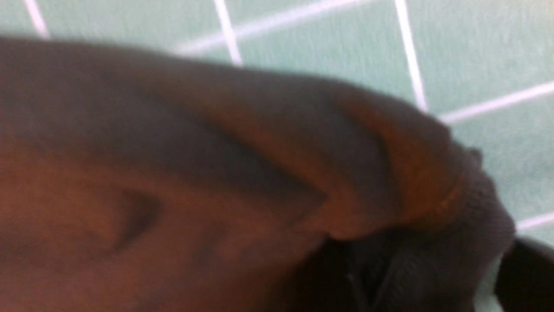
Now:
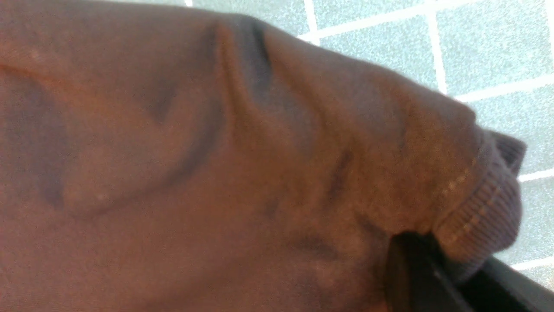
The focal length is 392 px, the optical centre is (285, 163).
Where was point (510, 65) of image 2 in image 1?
[513, 63]
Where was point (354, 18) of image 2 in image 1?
[285, 5]
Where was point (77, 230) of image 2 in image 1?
out of view
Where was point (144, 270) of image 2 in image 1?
out of view
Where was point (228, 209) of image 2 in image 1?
out of view
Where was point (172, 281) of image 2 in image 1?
out of view
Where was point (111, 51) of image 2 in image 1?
out of view
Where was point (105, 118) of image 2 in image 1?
out of view
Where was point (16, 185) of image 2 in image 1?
out of view
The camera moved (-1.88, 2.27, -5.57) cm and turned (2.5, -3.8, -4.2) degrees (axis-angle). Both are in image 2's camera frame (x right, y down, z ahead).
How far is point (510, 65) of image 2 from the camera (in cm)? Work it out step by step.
Match in image 1: (513, 63)
Lens distortion: small
With the camera's turn undone = (513, 63) rotated by (-2.5, 3.8, 4.2) degrees = (553, 96)
Parallax in x = 553 - 510 = 43 px
Pixels from centre = 553 - 285 = 268 px
Depth = (focal length * move right - pixels from centre * move ahead) / parallax = (392 * (-1.88) - 268 * (-5.57)) / 43 = (-736.96 - (-1492.76)) / 43 = 755.8 / 43 = 17.6 cm
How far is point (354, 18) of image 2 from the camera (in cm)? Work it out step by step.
Match in image 1: (285, 5)
Lens distortion: small
With the camera's turn undone = (285, 5) rotated by (-2.5, 3.8, 4.2) degrees = (322, 25)
Parallax in x = 322 - 354 = -32 px
Pixels from centre = 322 - 285 = 37 px
Depth = (focal length * move right - pixels from centre * move ahead) / parallax = (392 * (-1.88) - 37 * (-5.57)) / (-32) = (-736.96 - (-206.09)) / (-32) = -530.87 / (-32) = 16.6 cm
